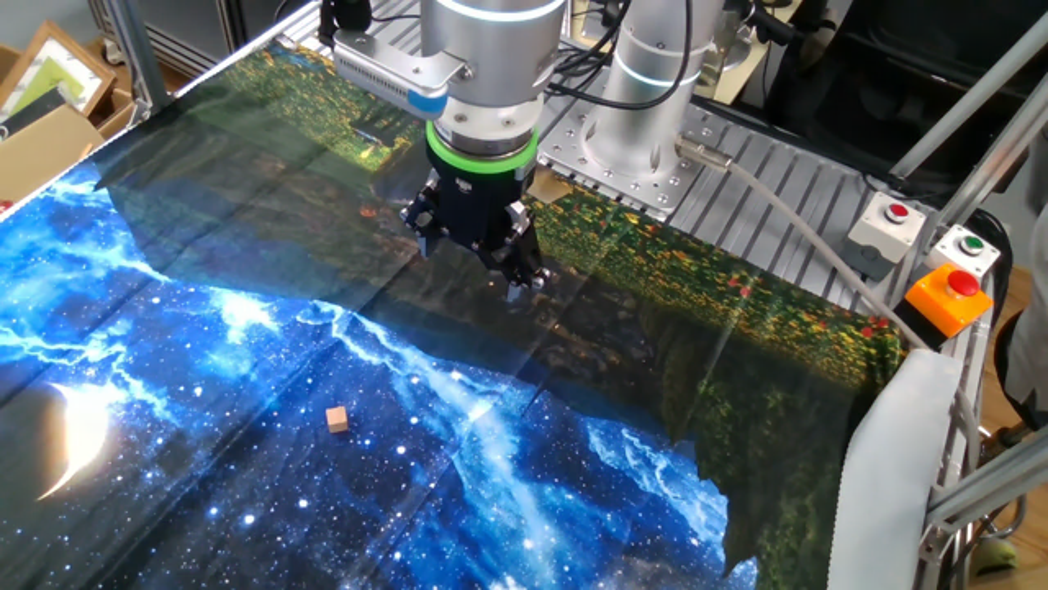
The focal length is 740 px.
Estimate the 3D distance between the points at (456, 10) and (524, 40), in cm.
4.8
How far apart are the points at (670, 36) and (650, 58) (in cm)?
4.1
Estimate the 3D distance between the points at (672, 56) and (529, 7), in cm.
57.4
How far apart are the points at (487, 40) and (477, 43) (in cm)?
0.8
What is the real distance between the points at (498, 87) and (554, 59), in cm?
4.8
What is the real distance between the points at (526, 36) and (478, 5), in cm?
4.1
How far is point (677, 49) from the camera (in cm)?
97.5
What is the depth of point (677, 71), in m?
1.003
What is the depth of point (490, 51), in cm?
48.1
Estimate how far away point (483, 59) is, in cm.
48.6
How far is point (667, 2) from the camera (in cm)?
93.1
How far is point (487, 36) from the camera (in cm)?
47.1
